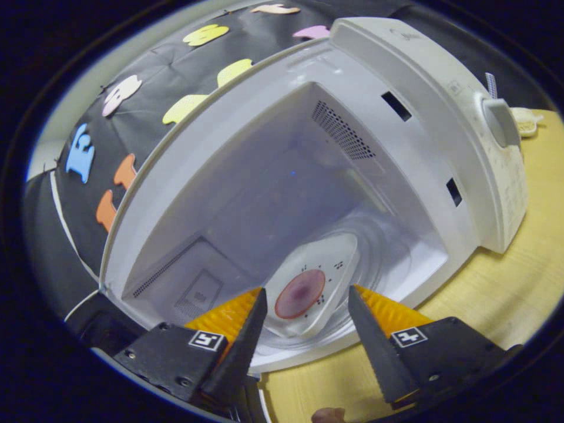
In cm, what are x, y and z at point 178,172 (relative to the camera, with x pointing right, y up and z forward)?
(-6.3, 2.7, 10.1)

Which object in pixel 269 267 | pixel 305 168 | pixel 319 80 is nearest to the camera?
pixel 319 80

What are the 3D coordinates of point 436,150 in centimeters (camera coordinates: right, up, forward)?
(10.2, 4.9, 8.9)

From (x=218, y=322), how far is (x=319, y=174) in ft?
1.110

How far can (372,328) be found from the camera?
7.0 cm

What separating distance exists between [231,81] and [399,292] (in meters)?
0.213

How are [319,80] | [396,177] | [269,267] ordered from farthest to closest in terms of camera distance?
[269,267]
[396,177]
[319,80]

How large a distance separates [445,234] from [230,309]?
6.54 inches

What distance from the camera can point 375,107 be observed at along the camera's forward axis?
8.6 cm

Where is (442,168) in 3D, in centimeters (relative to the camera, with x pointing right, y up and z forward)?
(10.9, 3.5, 9.2)

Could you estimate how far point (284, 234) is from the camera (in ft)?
1.307

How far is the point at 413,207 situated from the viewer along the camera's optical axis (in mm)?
118

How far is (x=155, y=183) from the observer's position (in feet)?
0.336

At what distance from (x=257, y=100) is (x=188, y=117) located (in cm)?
4.2

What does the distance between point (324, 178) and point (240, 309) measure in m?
0.321

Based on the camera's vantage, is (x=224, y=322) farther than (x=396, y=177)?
No

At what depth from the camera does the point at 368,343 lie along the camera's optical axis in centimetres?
6.8

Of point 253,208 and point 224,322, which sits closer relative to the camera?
point 224,322

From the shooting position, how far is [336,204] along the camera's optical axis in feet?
1.260

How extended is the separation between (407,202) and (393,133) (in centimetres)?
6.5

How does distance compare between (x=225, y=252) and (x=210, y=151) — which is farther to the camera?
(x=225, y=252)

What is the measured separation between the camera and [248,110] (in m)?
0.091

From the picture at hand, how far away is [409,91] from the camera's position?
142 millimetres
